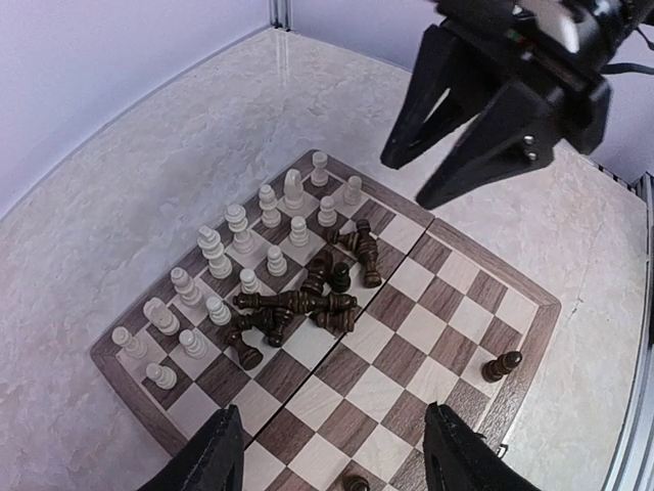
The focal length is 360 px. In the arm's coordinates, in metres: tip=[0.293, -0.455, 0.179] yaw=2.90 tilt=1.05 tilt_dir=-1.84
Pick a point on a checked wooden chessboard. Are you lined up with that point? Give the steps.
Checked wooden chessboard: at (332, 406)
Where the gripper would land if lowered straight down: (325, 447)
Gap right in the image: about 0.005 m
Gap up in the image: about 0.028 m
Image right, in the arm's axes = (cos(yaw), sin(yaw)) = (cos(2.90), sin(2.90)) = (-0.971, 0.239)
Image up, in the arm's axes = (-sin(yaw), cos(yaw)) = (-0.239, -0.971)
Move = gap right * image right + gap up * image up = 0.005 * (-0.971, 0.239) + 0.028 * (-0.239, -0.971) = (-0.012, -0.026) m
New position = tip + move = (0.293, -0.455) + (-0.012, -0.026) = (0.281, -0.481) m
Length of the move = sqrt((-0.012)^2 + (-0.026)^2) = 0.029 m
Lined up (within 0.02 m)? 0.029 >= 0.02, so no
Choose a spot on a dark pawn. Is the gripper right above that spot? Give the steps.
Dark pawn: at (507, 362)
Where the gripper would land if lowered straight down: (325, 447)
Gap right in the image: about 0.120 m
Gap up in the image: about 0.042 m
Image right, in the arm's axes = (cos(yaw), sin(yaw)) = (cos(2.90), sin(2.90)) = (-0.971, 0.239)
Image up, in the arm's axes = (-sin(yaw), cos(yaw)) = (-0.239, -0.971)
Move = gap right * image right + gap up * image up = 0.120 * (-0.971, 0.239) + 0.042 * (-0.239, -0.971) = (-0.127, -0.012) m
New position = tip + move = (0.293, -0.455) + (-0.127, -0.012) = (0.166, -0.467) m
Length of the move = sqrt((-0.127)^2 + (-0.012)^2) = 0.128 m
Lined up (within 0.02 m)? 0.128 >= 0.02, so no
